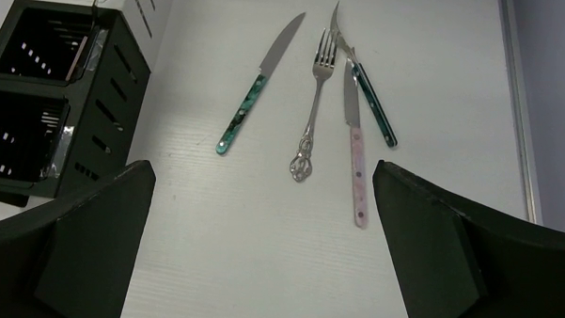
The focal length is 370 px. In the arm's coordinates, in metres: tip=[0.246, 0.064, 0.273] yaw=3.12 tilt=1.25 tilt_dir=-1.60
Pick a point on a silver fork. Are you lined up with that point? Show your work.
Silver fork: at (300, 167)
Going straight down, the gripper lands at: (257, 235)
Offset right in the picture: about 0.049 m
Offset up in the picture: about 0.076 m
Picture right, in the arm's axes = (cos(yaw), sin(yaw)) = (cos(3.12), sin(3.12)) = (-1.000, 0.022)
Picture up, in the arm's axes = (-sin(yaw), cos(yaw)) = (-0.022, -1.000)
Move = offset right * picture right + offset up * picture up = 0.049 * (-1.000, 0.022) + 0.076 * (-0.022, -1.000) = (-0.051, -0.075) m
Target = tip + move = (0.246, 0.064) + (-0.051, -0.075) = (0.195, -0.011) m
Distance to move = sqrt((-0.051)^2 + (-0.075)^2) = 0.091 m
Lined up (within 0.02 m)? 0.091 >= 0.02, so no
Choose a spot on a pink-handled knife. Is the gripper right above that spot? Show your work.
Pink-handled knife: at (351, 92)
Going straight down, the gripper lands at: (257, 235)
Offset right in the picture: about 0.118 m
Offset up in the picture: about 0.174 m
Picture right, in the arm's axes = (cos(yaw), sin(yaw)) = (cos(3.12), sin(3.12)) = (-1.000, 0.022)
Picture up, in the arm's axes = (-sin(yaw), cos(yaw)) = (-0.022, -1.000)
Move = offset right * picture right + offset up * picture up = 0.118 * (-1.000, 0.022) + 0.174 * (-0.022, -1.000) = (-0.122, -0.171) m
Target = tip + move = (0.246, 0.064) + (-0.122, -0.171) = (0.124, -0.107) m
Distance to move = sqrt((-0.122)^2 + (-0.171)^2) = 0.210 m
Lined up (within 0.02 m)? 0.210 >= 0.02, so no
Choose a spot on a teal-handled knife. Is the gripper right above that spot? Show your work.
Teal-handled knife: at (279, 45)
Going straight down, the gripper lands at: (257, 235)
Offset right in the picture: about 0.028 m
Offset up in the picture: about 0.244 m
Picture right, in the arm's axes = (cos(yaw), sin(yaw)) = (cos(3.12), sin(3.12)) = (-1.000, 0.022)
Picture up, in the arm's axes = (-sin(yaw), cos(yaw)) = (-0.022, -1.000)
Move = offset right * picture right + offset up * picture up = 0.028 * (-1.000, 0.022) + 0.244 * (-0.022, -1.000) = (-0.033, -0.243) m
Target = tip + move = (0.246, 0.064) + (-0.033, -0.243) = (0.213, -0.179) m
Distance to move = sqrt((-0.033)^2 + (-0.243)^2) = 0.245 m
Lined up (within 0.02 m)? 0.245 >= 0.02, so no
